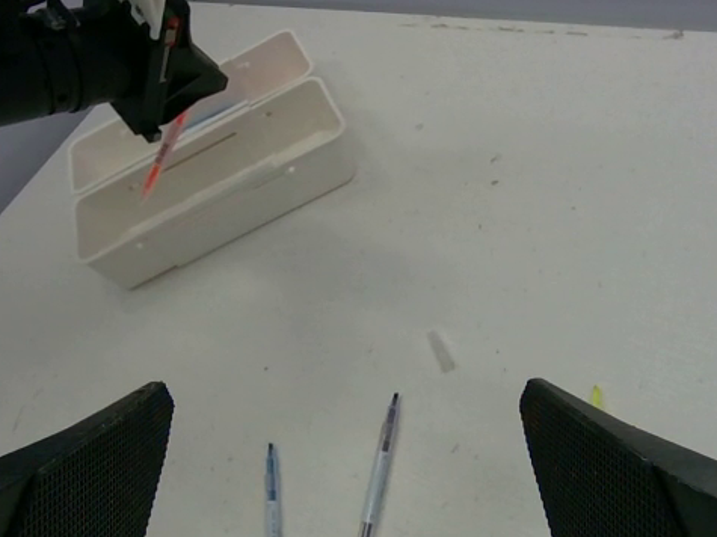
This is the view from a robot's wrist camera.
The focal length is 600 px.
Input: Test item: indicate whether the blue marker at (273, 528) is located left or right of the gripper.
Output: Left
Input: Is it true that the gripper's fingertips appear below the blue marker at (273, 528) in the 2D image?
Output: No
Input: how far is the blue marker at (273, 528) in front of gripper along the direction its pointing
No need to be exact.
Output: About 6 cm
